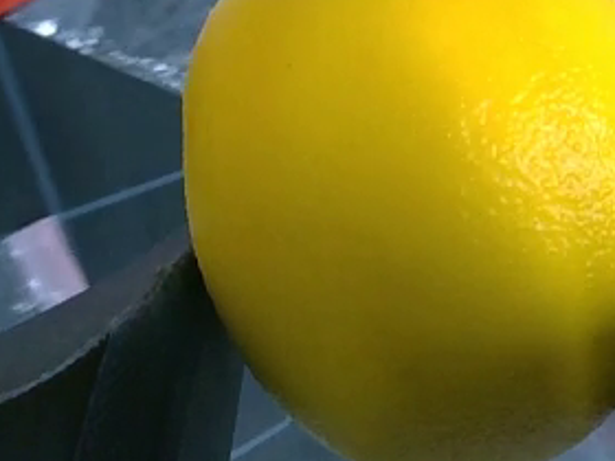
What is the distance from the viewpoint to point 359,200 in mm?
91

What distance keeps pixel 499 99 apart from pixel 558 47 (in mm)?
10

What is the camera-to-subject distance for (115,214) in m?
0.331

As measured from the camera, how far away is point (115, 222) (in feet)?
1.086

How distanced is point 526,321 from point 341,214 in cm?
2.3

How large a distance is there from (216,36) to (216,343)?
1.74 inches

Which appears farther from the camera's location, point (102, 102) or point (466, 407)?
point (102, 102)

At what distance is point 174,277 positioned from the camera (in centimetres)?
11.3

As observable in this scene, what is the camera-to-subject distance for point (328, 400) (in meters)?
0.105

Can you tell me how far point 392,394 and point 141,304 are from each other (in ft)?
0.098

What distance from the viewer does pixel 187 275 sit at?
11.6 cm

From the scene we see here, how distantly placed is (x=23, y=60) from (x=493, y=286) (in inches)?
10.36

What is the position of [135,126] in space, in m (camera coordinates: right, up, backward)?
(-0.063, 0.040, -0.336)

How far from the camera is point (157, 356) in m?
0.103

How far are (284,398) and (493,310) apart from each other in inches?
1.26

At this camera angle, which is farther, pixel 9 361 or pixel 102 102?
pixel 102 102

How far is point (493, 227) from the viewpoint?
3.51 inches

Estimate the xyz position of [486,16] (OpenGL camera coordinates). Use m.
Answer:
(0.019, 0.023, -0.089)

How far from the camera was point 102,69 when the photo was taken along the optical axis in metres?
0.331

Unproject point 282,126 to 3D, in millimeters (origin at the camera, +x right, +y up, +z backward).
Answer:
(-3, 11, -94)
